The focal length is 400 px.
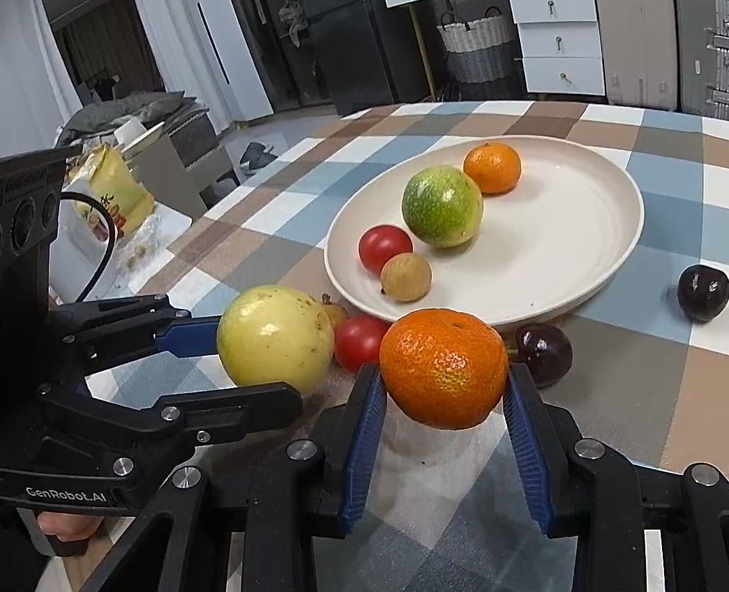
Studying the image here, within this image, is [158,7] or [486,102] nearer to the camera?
[486,102]

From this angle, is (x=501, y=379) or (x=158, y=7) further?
(x=158, y=7)

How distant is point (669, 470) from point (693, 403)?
0.108ft

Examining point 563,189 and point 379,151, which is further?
point 379,151

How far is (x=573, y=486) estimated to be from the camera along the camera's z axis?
0.065 metres

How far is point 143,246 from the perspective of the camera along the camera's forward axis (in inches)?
27.73

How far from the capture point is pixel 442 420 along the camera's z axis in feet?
0.349

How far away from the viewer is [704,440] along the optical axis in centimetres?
10.4

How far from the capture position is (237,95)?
3.040m

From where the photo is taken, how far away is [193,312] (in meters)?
0.311

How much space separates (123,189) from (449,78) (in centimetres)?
171.3

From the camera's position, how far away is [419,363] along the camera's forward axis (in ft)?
0.353

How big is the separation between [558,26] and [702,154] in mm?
1362

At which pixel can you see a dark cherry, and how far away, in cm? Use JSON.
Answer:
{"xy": [544, 352], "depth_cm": 14.6}

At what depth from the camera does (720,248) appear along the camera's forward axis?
15.9 centimetres

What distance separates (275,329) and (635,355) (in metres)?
0.154

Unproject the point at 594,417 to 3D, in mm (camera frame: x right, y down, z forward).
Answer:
(92, 51, 136)

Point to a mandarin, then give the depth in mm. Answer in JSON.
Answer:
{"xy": [444, 367], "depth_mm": 105}

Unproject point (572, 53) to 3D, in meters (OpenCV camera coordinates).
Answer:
(0.770, -0.961, 1.171)
